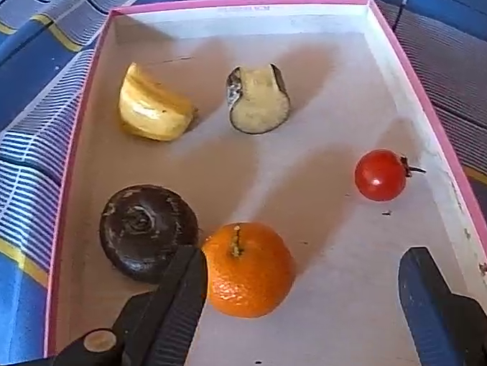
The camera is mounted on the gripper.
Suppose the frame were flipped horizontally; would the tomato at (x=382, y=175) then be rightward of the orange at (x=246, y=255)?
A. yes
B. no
B. no
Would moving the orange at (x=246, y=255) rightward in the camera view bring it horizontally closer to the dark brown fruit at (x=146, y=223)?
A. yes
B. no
B. no
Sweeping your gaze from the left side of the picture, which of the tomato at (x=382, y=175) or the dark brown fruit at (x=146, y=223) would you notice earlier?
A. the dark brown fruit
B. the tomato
A. the dark brown fruit
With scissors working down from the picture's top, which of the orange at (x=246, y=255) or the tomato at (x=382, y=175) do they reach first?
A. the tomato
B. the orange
A. the tomato
